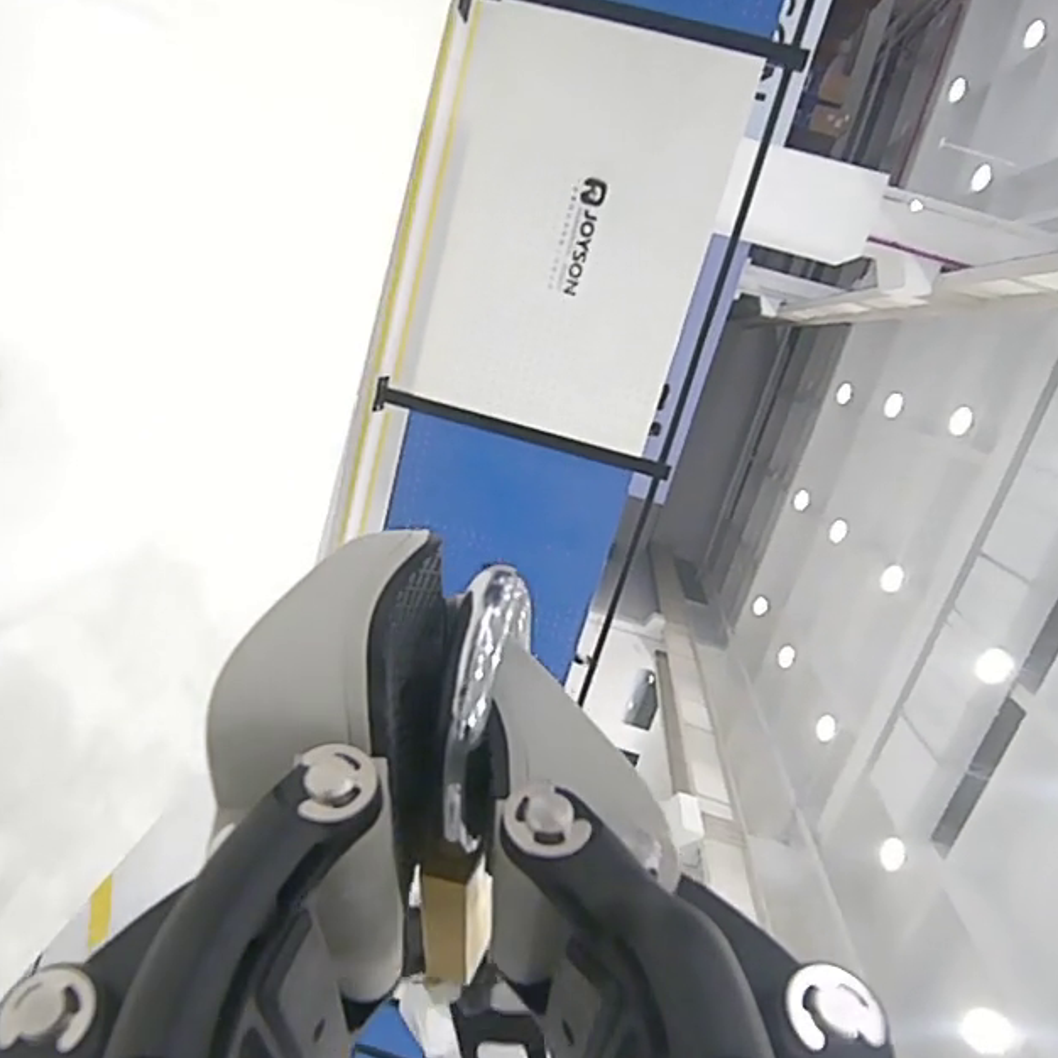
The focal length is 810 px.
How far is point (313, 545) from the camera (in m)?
0.672
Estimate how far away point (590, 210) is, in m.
3.094
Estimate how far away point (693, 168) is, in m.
2.984
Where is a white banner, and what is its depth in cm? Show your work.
Pixel: (599, 137)
Edges: (445, 193), (702, 257)
Apparent span = √((702 − 445)² + (257 − 193)²) = 265 px
Actual span ≈ 103.8 cm
Depth = focal length × actual span / apparent span = 810 × 103.8 / 265 = 317.3 cm
